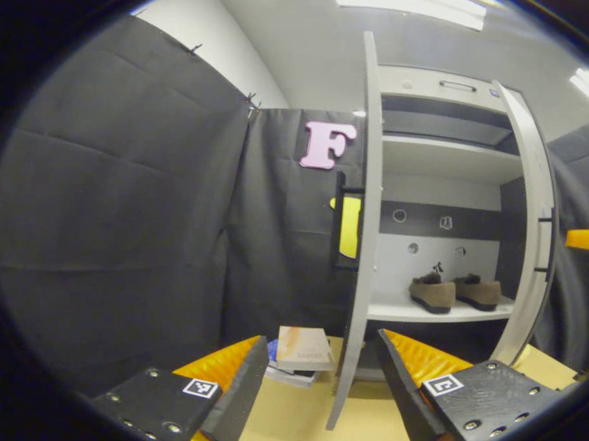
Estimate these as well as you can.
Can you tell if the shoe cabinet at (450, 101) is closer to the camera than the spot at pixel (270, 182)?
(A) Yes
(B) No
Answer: (A) Yes
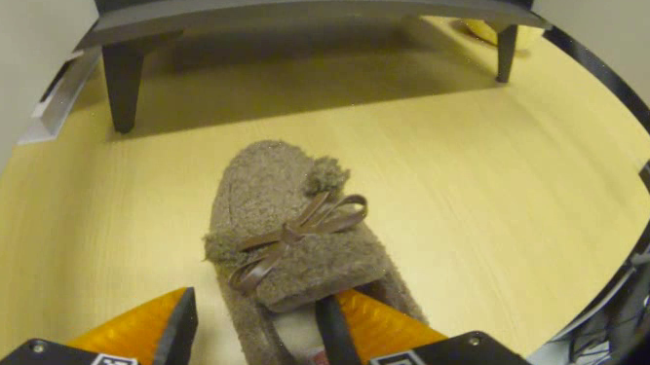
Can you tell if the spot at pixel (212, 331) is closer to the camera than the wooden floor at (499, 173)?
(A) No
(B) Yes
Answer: (B) Yes
